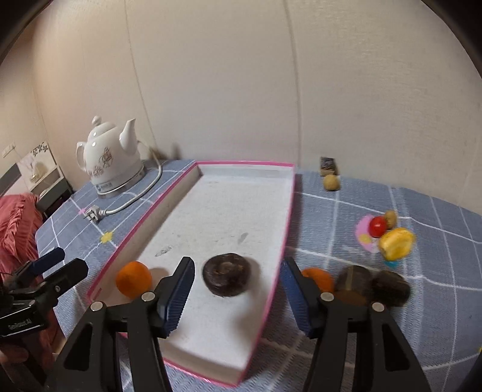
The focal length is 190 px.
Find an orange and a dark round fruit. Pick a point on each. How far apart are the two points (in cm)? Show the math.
Orange: at (133, 279), depth: about 15.7 cm
Dark round fruit: at (226, 273), depth: about 16.1 cm
Offset in the image plane: about 9.6 cm
Depth offset = 16.1 - 15.7 = 0.4 cm
Total distance = sqrt(offset in the image plane^2 + depth offset^2) = sqrt(9.6^2 + 0.4^2) = 9.6 cm
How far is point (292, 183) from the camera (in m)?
0.243
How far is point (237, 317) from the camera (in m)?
0.149
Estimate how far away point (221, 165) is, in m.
0.335
